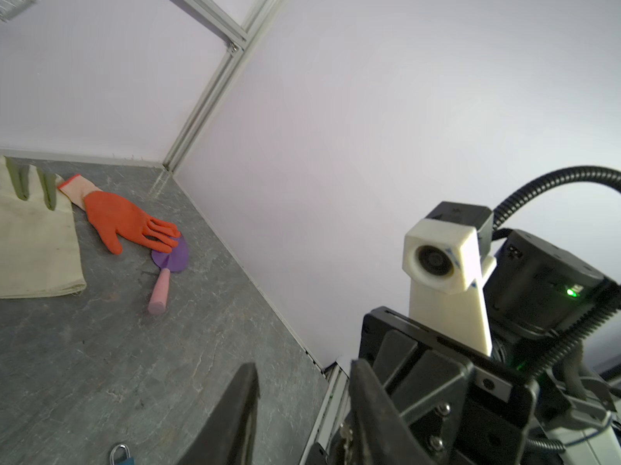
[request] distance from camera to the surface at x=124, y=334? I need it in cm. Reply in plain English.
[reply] About 39.0 centimeters from the camera.
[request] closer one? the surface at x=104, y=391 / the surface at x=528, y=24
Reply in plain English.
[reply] The surface at x=104, y=391 is in front.
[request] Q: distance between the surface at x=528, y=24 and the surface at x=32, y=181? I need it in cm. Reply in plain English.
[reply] Around 91.4 centimeters.
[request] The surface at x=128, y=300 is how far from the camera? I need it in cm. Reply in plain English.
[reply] Roughly 42.4 centimeters from the viewpoint.
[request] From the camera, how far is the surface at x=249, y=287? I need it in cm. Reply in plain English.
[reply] It's 66.3 centimeters away.
